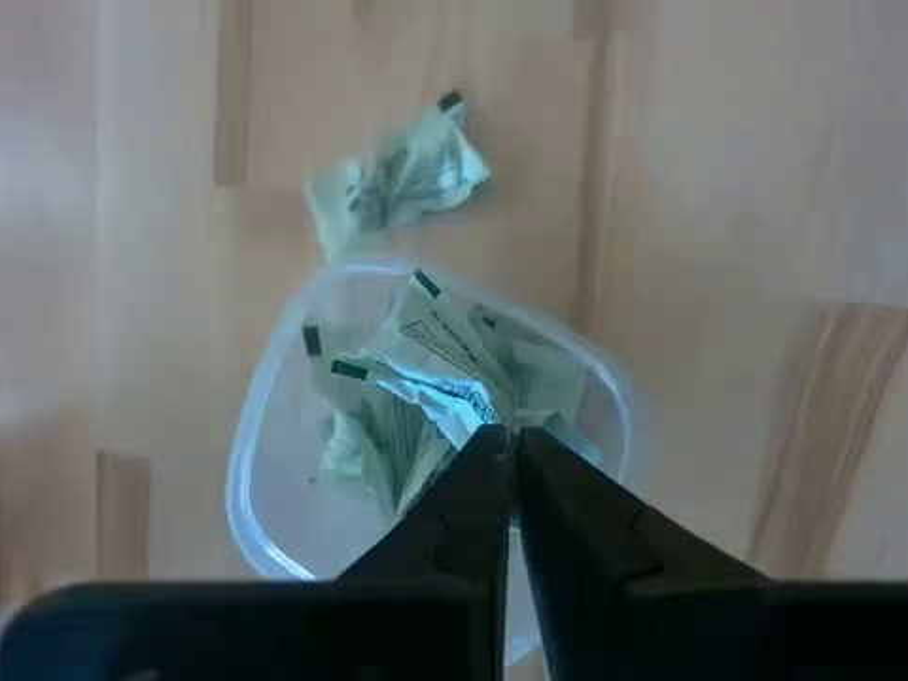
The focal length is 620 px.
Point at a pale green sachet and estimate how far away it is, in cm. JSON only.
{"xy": [369, 195], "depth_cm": 18.6}
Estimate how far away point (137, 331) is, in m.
0.209
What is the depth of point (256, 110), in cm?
19.0
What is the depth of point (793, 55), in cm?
15.8
